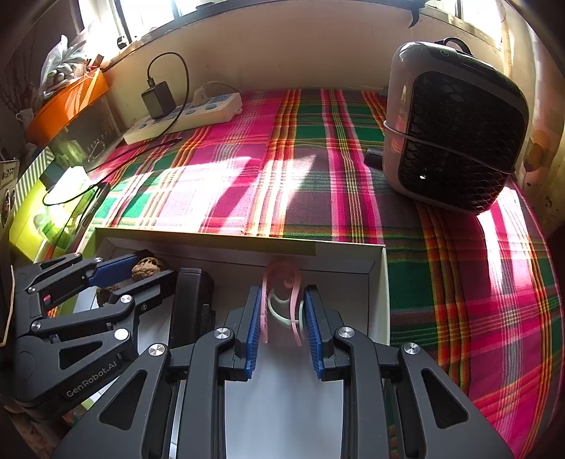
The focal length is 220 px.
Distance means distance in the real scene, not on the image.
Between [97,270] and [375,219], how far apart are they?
215 millimetres

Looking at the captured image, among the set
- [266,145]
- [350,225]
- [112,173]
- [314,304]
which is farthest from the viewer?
[112,173]

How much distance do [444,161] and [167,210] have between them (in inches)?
9.74

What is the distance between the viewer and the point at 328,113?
0.896ft

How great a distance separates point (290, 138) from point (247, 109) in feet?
0.455

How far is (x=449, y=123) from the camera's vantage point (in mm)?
94

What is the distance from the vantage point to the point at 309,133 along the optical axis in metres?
0.244

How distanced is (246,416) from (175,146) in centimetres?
32.9

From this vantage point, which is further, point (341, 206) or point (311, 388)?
point (341, 206)

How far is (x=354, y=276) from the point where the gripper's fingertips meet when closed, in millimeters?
48

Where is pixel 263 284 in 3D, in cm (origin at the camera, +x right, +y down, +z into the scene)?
(-0.9, 2.6, 11.8)

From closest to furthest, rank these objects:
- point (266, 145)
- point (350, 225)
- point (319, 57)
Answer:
point (350, 225) → point (266, 145) → point (319, 57)

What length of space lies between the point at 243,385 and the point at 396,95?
0.211m

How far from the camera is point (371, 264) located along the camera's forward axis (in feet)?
0.399

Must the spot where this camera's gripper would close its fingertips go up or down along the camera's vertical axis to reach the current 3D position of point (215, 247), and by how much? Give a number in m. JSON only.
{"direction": "up", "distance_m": 0.030}

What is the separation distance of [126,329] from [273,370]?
83 millimetres

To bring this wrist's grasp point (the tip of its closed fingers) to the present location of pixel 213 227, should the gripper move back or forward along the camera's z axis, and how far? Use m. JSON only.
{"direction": "forward", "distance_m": 0.048}

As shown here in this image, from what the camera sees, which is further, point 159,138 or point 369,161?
point 159,138

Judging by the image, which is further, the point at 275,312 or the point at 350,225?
the point at 350,225

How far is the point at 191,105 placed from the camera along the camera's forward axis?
310mm

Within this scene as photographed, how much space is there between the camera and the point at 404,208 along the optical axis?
0.162 metres

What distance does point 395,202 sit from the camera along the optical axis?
166mm

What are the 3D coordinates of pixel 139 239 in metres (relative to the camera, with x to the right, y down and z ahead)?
(-0.115, 0.002, 0.151)

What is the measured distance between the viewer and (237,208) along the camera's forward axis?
0.608ft

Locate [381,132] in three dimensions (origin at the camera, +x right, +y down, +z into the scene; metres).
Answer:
(0.128, -0.133, 0.234)

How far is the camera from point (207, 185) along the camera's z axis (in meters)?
0.210

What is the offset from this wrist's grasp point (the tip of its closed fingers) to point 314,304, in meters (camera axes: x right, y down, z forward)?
(0.015, -0.004, -0.029)
